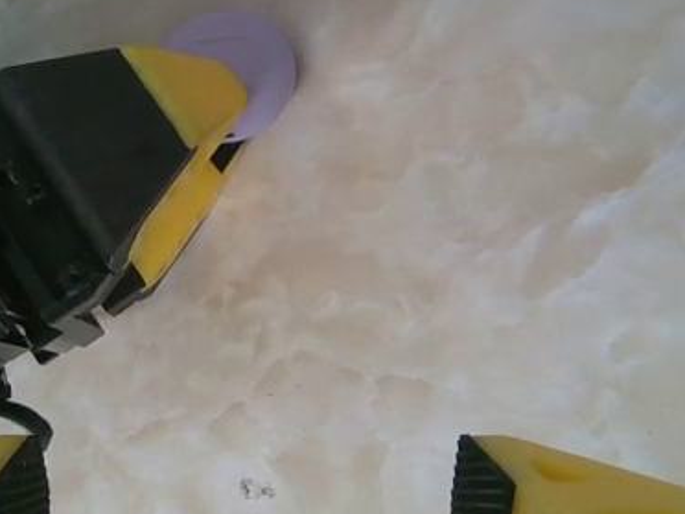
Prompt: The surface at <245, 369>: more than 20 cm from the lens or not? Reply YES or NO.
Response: YES

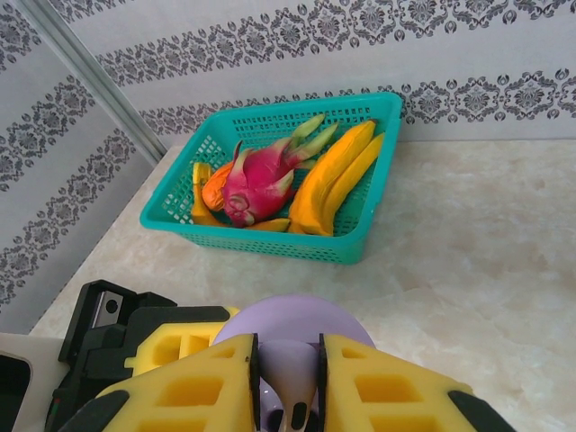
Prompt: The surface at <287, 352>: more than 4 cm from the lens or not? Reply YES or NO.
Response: YES

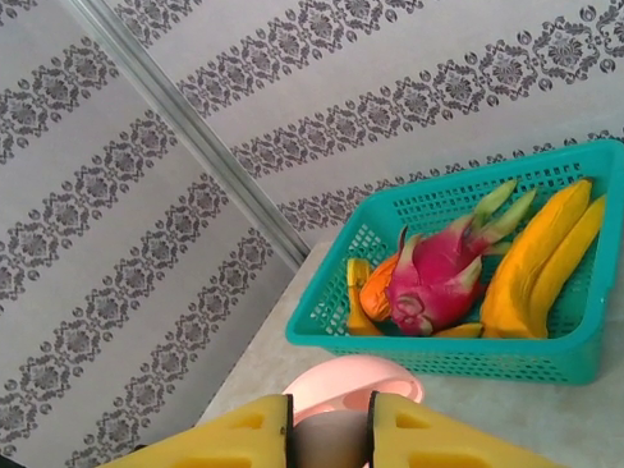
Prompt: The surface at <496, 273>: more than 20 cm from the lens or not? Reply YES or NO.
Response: YES

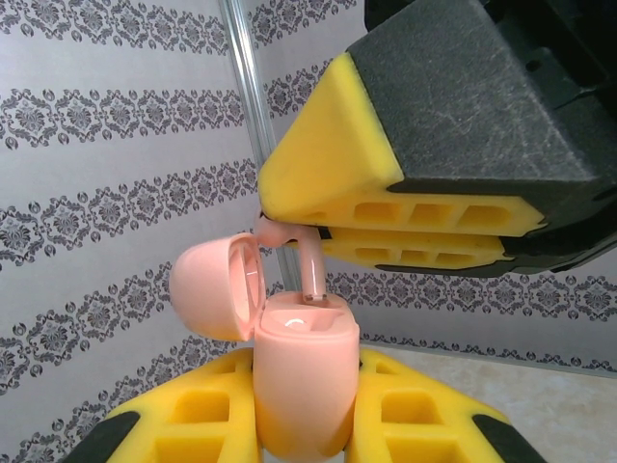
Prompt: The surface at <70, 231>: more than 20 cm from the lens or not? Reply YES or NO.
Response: YES

